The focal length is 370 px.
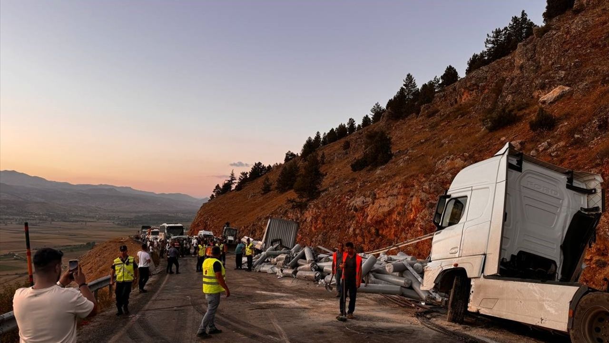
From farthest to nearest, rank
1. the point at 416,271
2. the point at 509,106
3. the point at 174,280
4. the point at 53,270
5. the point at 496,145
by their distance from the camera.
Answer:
the point at 509,106
the point at 496,145
the point at 174,280
the point at 416,271
the point at 53,270

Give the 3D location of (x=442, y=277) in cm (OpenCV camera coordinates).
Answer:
(326, 249, 873)

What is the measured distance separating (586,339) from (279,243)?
20682mm

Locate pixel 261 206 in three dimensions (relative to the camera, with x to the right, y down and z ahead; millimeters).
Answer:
(-6353, 5217, 55125)

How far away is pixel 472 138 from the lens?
28.6 metres

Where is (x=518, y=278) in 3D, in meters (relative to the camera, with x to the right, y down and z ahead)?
(3.96, 1.99, 6.84)

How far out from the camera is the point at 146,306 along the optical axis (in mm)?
10930

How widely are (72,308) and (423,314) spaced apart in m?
8.66

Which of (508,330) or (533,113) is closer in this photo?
(508,330)

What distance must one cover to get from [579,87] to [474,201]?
22028 millimetres

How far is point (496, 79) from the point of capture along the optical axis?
42156 millimetres

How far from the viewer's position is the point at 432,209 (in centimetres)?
2223

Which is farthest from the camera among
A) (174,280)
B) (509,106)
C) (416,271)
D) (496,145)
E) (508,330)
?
(509,106)

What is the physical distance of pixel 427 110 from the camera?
4928 centimetres

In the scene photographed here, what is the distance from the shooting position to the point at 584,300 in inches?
226

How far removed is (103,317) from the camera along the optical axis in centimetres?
945

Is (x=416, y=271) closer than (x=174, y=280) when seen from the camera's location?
Yes

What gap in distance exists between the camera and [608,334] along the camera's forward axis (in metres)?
5.56

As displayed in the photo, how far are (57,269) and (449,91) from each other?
51934 millimetres

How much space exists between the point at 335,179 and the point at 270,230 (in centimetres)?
1856

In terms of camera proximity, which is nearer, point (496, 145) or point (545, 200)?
point (545, 200)

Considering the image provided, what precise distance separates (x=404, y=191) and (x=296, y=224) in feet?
26.0

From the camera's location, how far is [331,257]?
17516mm
